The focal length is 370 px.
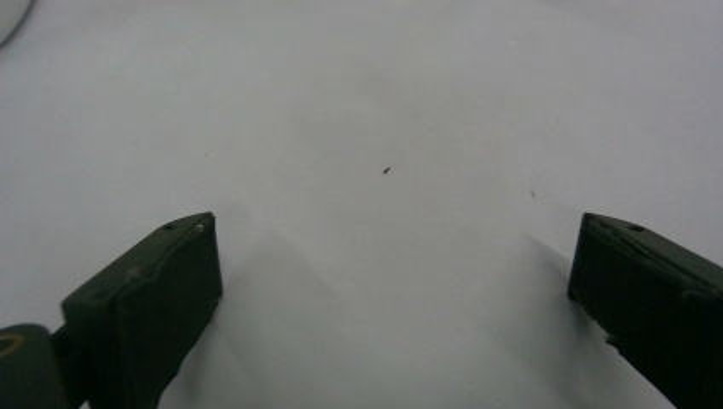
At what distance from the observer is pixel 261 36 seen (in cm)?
14.2

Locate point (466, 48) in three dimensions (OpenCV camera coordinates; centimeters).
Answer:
(4.0, -5.9, 13.8)

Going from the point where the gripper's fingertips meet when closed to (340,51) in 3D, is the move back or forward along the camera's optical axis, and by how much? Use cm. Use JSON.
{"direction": "forward", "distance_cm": 2.5}

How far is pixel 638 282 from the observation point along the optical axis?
0.223 feet

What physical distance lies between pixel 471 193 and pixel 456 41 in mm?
65

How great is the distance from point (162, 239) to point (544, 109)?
12.1 cm

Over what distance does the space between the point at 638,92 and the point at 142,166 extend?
168 millimetres

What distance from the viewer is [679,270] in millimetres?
63

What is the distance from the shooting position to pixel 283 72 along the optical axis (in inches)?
5.24

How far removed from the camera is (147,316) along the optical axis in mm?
62

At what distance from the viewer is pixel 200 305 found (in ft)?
0.257

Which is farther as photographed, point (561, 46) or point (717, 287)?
point (561, 46)

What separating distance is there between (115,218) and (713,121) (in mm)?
192

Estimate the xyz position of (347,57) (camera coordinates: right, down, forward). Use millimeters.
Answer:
(-5, -55, 136)

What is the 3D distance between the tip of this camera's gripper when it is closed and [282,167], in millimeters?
39

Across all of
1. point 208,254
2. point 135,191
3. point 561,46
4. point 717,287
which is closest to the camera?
point 717,287

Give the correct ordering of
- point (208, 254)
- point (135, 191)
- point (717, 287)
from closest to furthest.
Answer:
point (717, 287), point (208, 254), point (135, 191)

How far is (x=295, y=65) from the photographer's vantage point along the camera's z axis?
13.4 centimetres

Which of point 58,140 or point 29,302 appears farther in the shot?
point 58,140

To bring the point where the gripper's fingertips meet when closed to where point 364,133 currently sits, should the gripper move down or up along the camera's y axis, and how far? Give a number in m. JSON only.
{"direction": "up", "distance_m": 0.031}

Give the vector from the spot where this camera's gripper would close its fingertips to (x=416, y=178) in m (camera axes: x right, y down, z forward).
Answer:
(0.008, -0.017, 0.001)

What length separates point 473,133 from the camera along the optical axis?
0.396 feet

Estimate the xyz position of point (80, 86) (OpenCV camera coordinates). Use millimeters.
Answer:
(-99, -43, 131)

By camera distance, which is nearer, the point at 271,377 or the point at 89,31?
the point at 271,377

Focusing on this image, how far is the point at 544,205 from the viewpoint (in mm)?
109

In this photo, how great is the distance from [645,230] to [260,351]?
0.297ft

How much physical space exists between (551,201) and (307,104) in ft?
0.274
